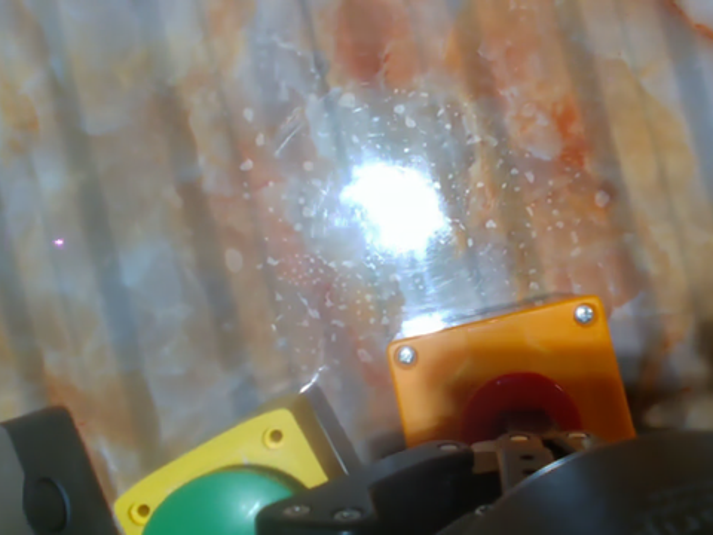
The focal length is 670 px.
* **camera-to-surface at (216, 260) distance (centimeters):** 30.8
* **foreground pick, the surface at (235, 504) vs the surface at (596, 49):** surface at (235, 504)
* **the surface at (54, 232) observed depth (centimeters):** 31.5
